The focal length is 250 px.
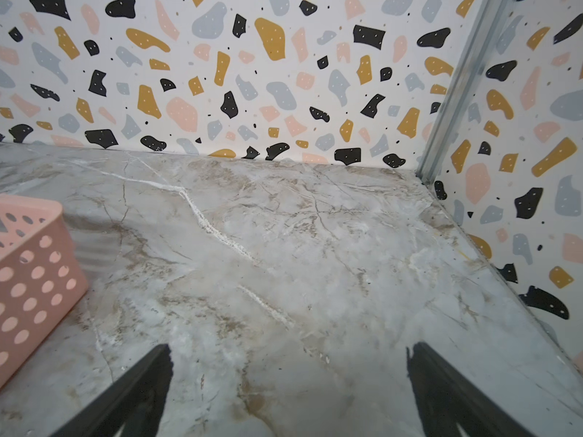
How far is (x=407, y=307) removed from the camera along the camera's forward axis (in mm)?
250

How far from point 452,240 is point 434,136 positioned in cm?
24.0

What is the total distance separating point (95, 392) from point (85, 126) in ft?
1.592

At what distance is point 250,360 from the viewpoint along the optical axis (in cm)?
20.0

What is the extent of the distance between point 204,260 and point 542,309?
1.360ft

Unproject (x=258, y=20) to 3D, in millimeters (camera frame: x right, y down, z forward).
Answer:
(-52, -293, 384)

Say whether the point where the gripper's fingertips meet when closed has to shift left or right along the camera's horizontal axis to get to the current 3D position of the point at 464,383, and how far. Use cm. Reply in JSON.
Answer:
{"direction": "right", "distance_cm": 5.1}

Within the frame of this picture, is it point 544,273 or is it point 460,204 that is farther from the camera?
point 460,204

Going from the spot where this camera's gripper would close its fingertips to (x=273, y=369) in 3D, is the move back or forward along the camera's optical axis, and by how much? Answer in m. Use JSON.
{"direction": "forward", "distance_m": 0.102}

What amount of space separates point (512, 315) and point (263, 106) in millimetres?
451

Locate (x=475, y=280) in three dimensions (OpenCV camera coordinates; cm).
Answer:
(21.4, 6.7, 28.4)

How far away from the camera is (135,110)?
457 millimetres

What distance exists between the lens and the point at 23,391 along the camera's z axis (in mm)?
173

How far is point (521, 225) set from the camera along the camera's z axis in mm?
337

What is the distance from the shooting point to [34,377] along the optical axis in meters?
0.180

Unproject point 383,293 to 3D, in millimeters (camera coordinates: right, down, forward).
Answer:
(97, 75, 261)

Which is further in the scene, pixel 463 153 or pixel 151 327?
pixel 463 153

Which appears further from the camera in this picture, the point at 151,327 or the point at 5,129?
the point at 5,129

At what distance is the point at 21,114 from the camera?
45.7 centimetres

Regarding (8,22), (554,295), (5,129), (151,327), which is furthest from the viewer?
(5,129)

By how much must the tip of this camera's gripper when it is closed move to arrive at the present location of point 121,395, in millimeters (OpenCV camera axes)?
(-46, -4, -27)

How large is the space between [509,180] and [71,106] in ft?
2.448

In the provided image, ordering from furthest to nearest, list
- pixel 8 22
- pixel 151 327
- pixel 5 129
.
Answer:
pixel 5 129
pixel 8 22
pixel 151 327

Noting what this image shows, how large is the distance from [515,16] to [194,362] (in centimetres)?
58.1

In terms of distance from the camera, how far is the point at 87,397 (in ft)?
0.570

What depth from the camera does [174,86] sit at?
435 millimetres

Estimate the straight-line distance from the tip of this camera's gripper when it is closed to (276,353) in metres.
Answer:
0.126
